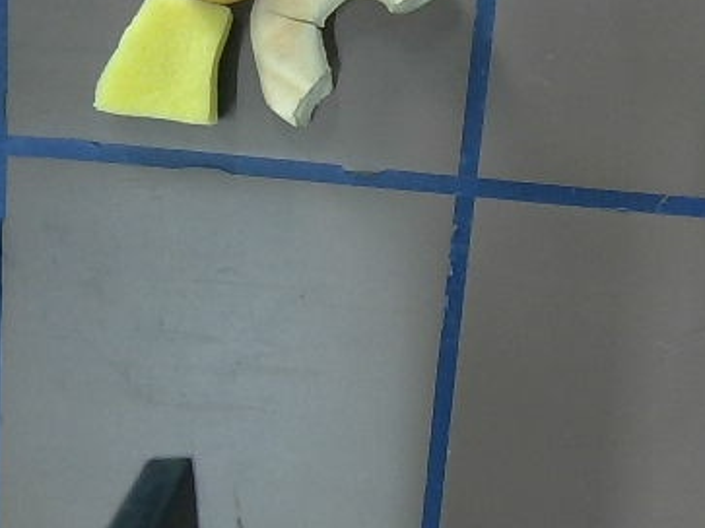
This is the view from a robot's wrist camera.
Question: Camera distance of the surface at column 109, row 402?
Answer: 472 mm or so.

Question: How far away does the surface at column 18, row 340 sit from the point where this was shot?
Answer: Depth: 472 mm.

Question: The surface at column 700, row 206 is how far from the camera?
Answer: Around 444 mm.

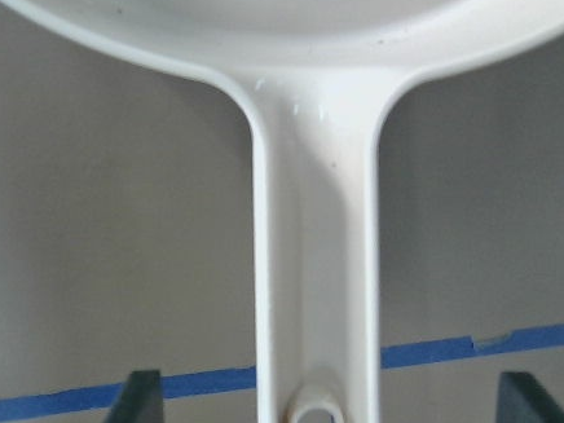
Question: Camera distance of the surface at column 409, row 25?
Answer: 196 mm or so.

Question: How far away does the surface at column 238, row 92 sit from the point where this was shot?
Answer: Depth: 148 mm.

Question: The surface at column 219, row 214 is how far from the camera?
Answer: Around 207 mm.

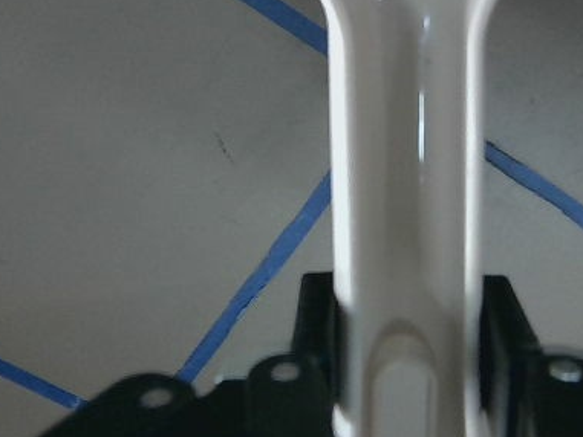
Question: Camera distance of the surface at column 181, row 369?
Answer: 369 mm or so.

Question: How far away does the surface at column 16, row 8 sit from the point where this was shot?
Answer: Depth: 300 mm.

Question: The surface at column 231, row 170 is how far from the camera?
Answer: Around 329 mm.

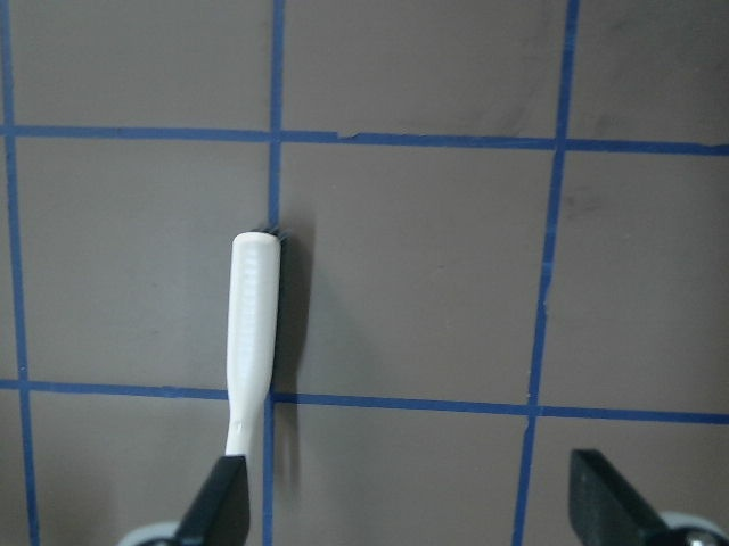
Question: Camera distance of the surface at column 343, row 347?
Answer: 483 mm or so.

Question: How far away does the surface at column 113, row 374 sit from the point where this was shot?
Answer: Depth: 499 mm.

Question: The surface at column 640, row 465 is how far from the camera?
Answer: Around 488 mm.

